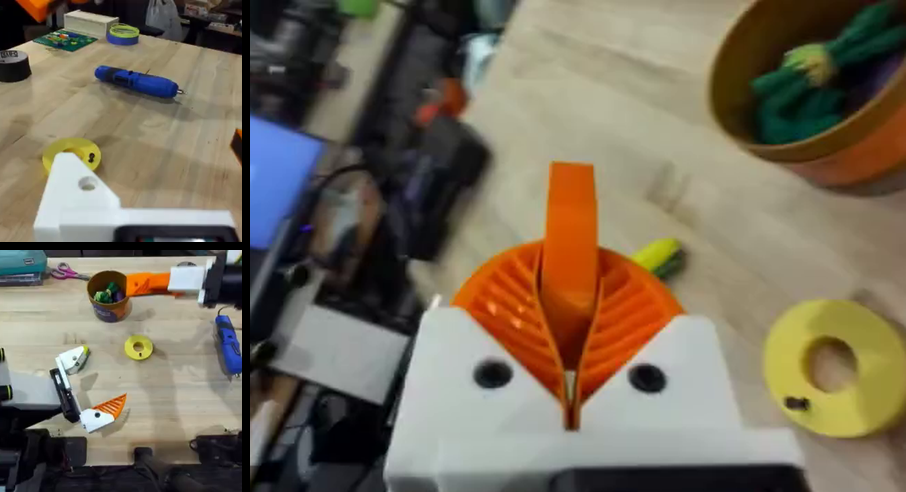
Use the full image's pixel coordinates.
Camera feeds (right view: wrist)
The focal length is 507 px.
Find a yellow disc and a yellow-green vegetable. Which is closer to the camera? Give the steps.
Yellow disc: at (837, 363), depth: about 34.0 cm
Yellow-green vegetable: at (656, 257), depth: about 46.7 cm
Compare the depths: 34.0 < 46.7
Answer: yellow disc
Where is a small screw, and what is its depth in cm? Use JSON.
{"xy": [794, 404], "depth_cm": 33.7}
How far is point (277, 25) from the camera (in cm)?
333.5
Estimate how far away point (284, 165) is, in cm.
165.8
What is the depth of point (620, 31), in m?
0.690
